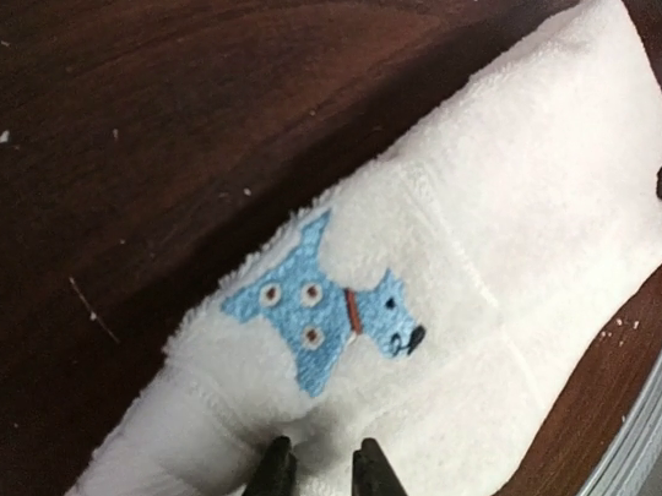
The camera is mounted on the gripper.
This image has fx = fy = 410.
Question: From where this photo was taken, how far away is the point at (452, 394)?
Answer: About 11.4 cm.

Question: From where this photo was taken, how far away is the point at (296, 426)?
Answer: About 8.9 cm.

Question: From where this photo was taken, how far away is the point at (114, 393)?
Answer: About 8.3 cm.

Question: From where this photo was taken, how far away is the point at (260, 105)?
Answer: About 9.6 cm.

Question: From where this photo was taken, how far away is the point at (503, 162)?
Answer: About 11.0 cm.

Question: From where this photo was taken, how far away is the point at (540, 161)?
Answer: About 11.8 cm.

